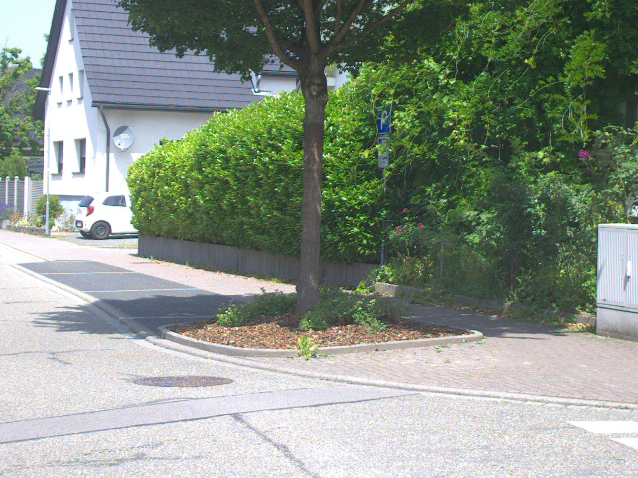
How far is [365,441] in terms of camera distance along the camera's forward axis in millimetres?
9578

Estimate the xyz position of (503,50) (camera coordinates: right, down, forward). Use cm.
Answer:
(251, -256, 2107)

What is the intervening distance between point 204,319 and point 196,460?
9.28 m

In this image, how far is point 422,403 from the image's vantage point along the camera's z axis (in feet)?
37.3

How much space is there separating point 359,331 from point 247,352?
4.76ft

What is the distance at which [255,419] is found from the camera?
10.5 meters

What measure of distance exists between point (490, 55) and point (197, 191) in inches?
449

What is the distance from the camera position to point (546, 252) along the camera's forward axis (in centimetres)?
1922

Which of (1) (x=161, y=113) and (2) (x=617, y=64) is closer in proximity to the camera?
(2) (x=617, y=64)

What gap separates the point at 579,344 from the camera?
50.2 feet

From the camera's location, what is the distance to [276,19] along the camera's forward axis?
15.8 metres

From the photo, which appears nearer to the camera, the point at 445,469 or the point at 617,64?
the point at 445,469

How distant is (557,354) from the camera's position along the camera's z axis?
14528 millimetres

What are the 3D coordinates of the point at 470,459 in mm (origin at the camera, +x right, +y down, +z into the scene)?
(880, 1277, 9037)

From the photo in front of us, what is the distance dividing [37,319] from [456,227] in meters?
6.25

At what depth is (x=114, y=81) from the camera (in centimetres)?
5177

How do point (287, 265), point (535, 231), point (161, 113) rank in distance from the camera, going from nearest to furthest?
1. point (535, 231)
2. point (287, 265)
3. point (161, 113)

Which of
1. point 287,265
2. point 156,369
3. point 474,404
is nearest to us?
point 474,404

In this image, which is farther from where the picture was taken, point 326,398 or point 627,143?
point 627,143

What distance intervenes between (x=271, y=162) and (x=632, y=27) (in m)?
7.94

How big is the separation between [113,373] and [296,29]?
473 centimetres

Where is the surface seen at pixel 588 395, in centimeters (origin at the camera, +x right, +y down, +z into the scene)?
(206, 119, 1186)

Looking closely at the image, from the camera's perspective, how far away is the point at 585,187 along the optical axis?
21.4 meters
